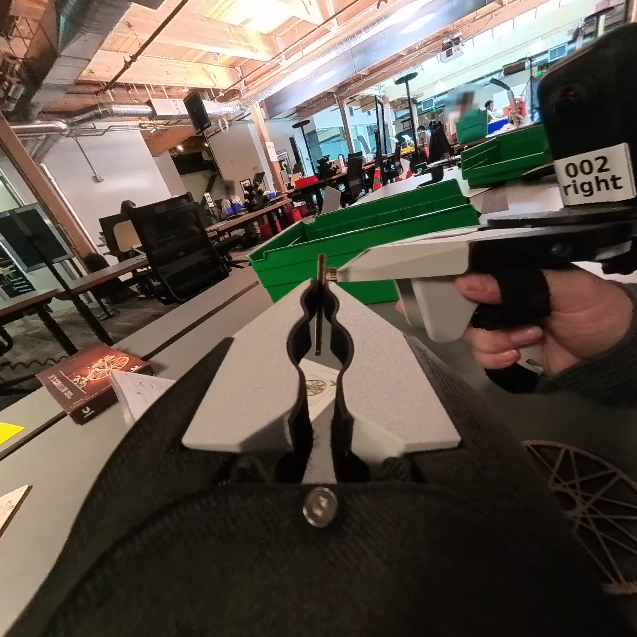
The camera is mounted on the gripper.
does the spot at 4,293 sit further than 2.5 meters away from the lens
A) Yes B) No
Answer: A
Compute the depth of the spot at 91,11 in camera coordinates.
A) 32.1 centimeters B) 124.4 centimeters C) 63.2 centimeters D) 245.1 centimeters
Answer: D
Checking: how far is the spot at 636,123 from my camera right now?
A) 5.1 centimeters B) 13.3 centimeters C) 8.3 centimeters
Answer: B
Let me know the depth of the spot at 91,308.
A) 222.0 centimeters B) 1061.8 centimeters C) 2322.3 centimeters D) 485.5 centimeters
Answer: D
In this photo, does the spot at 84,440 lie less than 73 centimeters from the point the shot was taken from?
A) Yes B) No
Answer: A
